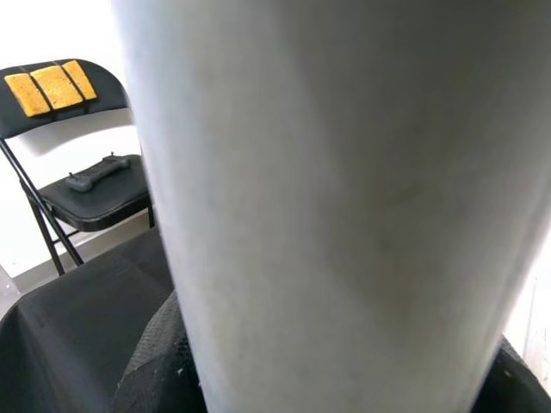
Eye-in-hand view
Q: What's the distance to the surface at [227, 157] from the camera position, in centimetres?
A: 4.6
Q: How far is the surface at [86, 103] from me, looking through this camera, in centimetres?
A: 101.4
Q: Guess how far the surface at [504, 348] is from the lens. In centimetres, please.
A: 6.4
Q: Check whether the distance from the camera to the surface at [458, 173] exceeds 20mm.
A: yes
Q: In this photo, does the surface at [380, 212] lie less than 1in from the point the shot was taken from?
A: no
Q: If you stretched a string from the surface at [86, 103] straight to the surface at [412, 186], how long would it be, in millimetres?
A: 1164
